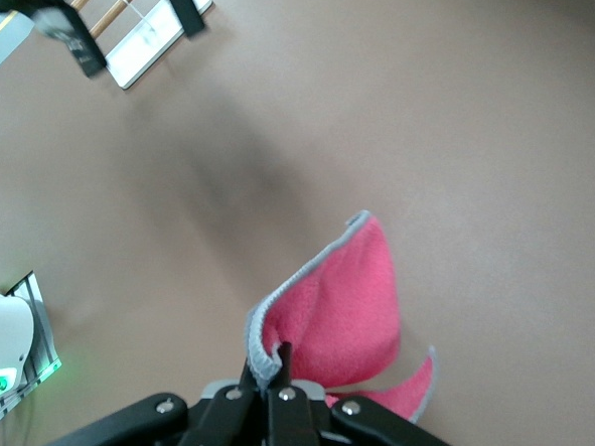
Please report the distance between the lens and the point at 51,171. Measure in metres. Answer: 0.771 m
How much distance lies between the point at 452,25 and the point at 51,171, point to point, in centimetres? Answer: 76.2 cm
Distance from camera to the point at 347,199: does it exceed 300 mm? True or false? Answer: True
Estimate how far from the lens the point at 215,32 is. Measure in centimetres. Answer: 70.6 cm
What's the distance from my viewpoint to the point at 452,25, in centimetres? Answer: 53.5 cm
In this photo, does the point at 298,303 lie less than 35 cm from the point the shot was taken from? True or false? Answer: True
